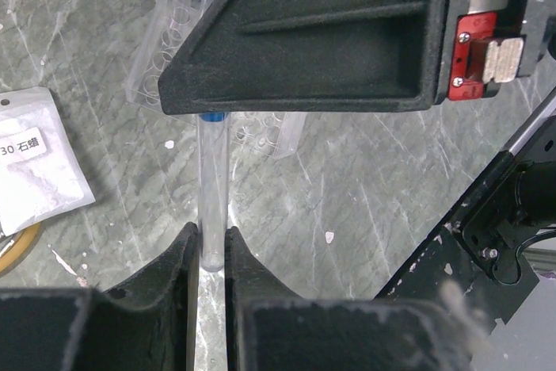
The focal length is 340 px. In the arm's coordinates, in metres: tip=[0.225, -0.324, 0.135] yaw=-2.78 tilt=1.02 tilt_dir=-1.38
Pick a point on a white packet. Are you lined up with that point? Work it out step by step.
White packet: at (11, 123)
Going straight down, the gripper lands at: (214, 232)
Offset right in the image ≈ -0.119 m
Offset up in the image ≈ 0.072 m
Image right, in the arm's axes = (cos(yaw), sin(yaw)) = (cos(-2.78), sin(-2.78)) = (-0.935, -0.354)
Image up, in the arm's axes = (-sin(yaw), cos(yaw)) = (0.354, -0.935)
Move = offset right × image right + offset up × image up = -0.119 × (-0.935, -0.354) + 0.072 × (0.354, -0.935) = (0.137, -0.025) m
New position = tip + move = (0.225, -0.324) + (0.137, -0.025) = (0.362, -0.349) m
Distance to move = √(0.137² + (-0.025)²) = 0.139 m
Lined up (within 0.02 m)? 0.139 ≥ 0.02, so no
